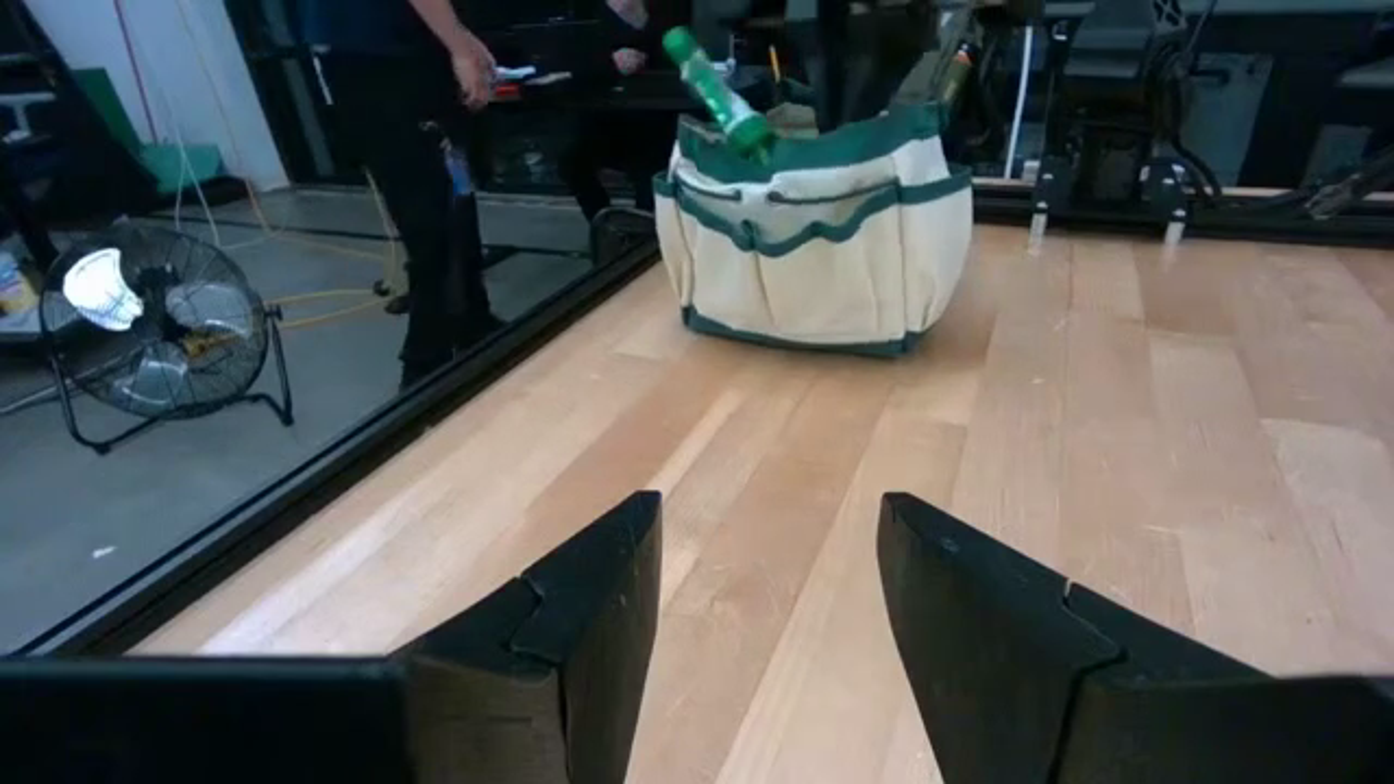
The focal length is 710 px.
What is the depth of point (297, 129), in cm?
364.3
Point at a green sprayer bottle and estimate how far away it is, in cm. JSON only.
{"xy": [743, 123], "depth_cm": 39.3}
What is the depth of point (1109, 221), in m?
0.603
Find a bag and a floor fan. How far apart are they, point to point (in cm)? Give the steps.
Bag: pixel (815, 238), depth ≈ 38.2 cm
Floor fan: pixel (157, 323), depth ≈ 183.1 cm
Gap in the image plane ≈ 149.7 cm
Depth gap = 183.1 − 38.2 = 144.9 cm
Straight-line distance = √(gap in the image plane² + depth gap²) = √(149.7² + 144.9²) = 208.3 cm
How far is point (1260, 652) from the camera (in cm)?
24.0
